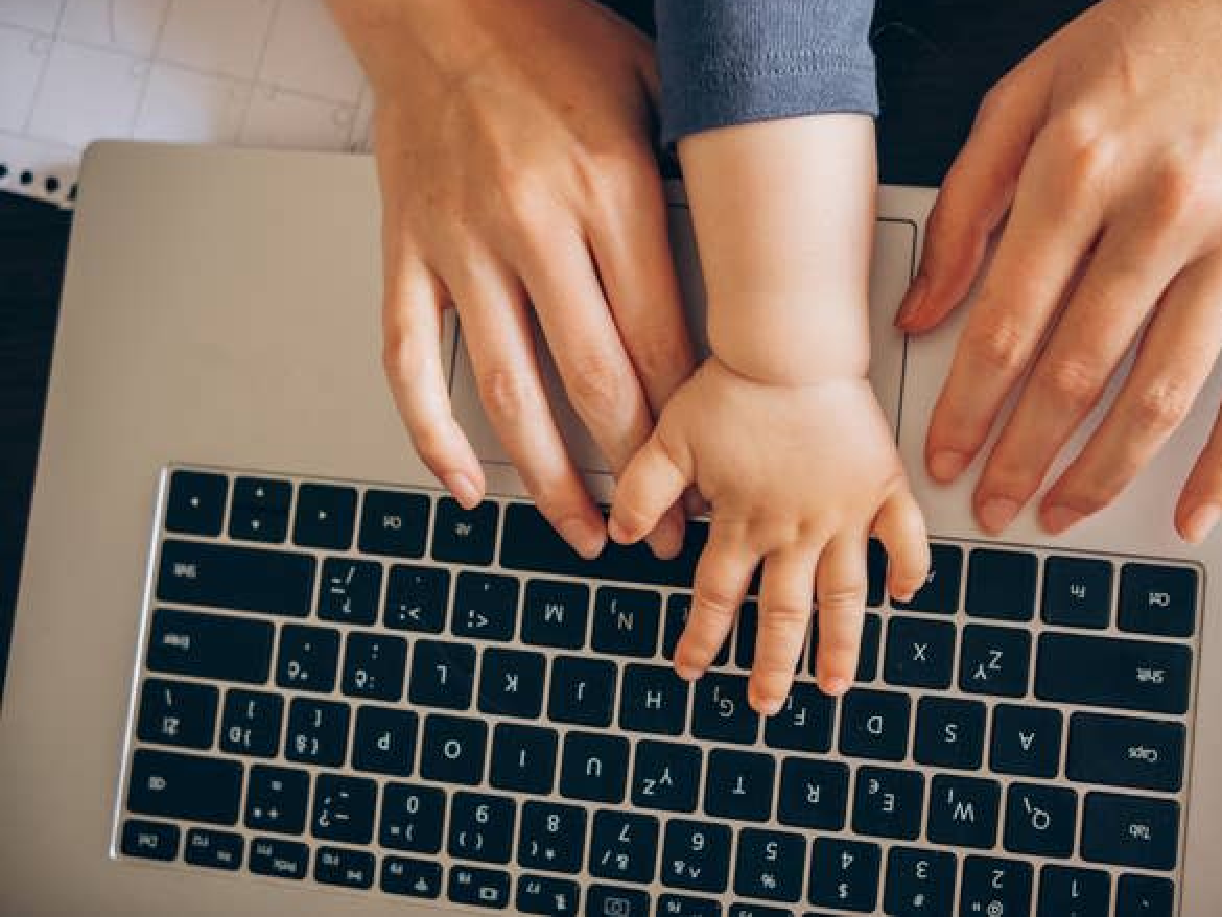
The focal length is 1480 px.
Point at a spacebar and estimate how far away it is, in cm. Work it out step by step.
Location: (611, 560)
Opposite edges: (504, 542), (694, 567)
Span in the image = √((694 - 504)² + (567 - 542)²) = 192 px
True span ≈ 5.1 cm
Depth = focal length × true span / span in the image = 1480 × 5.1 / 192 = 39.3 cm
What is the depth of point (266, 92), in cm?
43.9
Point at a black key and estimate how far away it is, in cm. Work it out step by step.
Location: (1114, 673)
Opposite edges: (1037, 663), (1187, 682)
Span in the image = √((1187 - 1037)² + (682 - 663)²) = 151 px
True span ≈ 3.9 cm
Depth = focal length × true span / span in the image = 1480 × 3.9 / 151 = 38.2 cm
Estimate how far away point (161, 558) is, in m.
0.405
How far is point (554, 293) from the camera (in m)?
0.389
